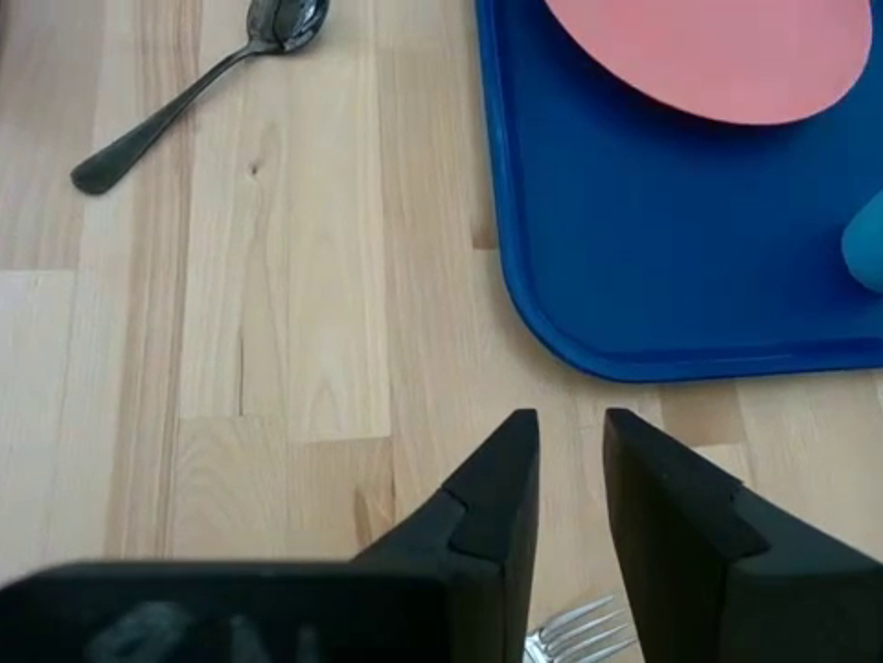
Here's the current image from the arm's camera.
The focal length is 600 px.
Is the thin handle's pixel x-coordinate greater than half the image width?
No.
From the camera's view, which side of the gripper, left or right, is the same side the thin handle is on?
Left.
